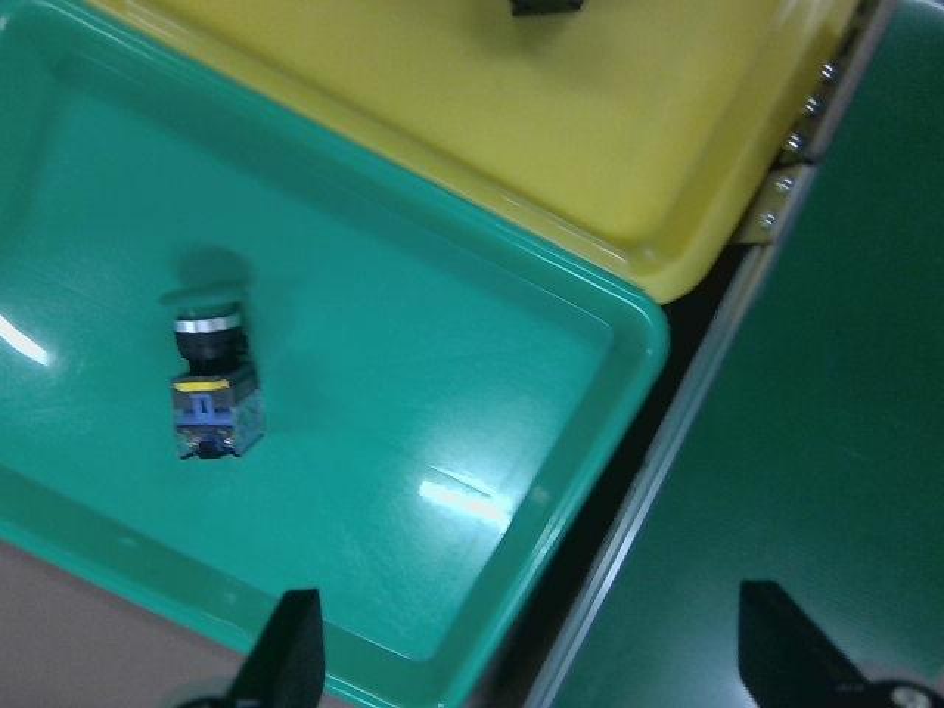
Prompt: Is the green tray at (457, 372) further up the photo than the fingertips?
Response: yes

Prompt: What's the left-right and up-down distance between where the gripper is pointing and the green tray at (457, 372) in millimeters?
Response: left 21 mm, up 28 mm

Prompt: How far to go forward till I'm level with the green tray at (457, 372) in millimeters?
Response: roughly 185 mm

